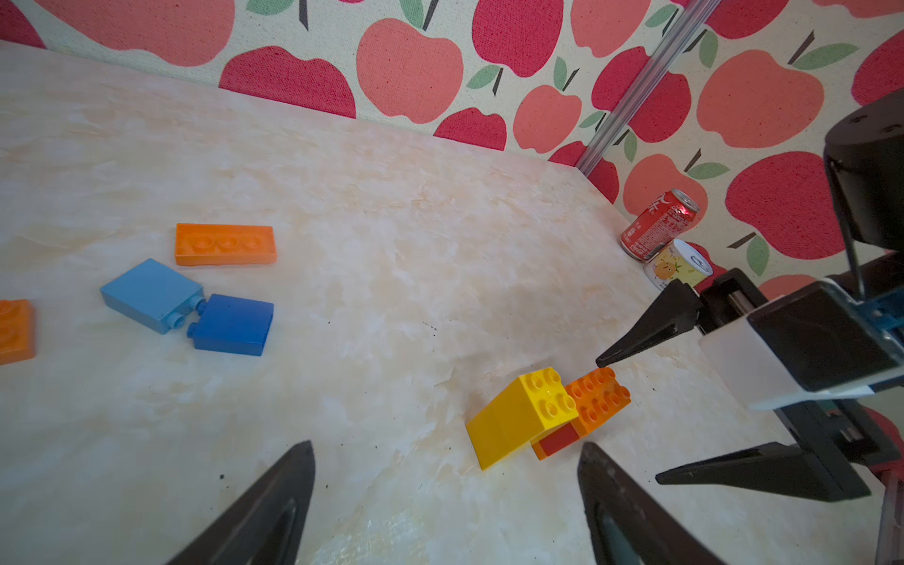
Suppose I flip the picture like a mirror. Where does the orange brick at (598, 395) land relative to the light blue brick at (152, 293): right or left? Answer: left
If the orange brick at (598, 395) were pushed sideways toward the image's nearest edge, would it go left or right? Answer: right
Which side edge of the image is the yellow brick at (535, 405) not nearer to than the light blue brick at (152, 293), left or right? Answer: left
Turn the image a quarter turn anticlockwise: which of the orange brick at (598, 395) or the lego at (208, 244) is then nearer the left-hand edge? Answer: the lego
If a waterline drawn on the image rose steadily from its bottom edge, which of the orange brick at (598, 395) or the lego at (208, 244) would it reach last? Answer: the lego
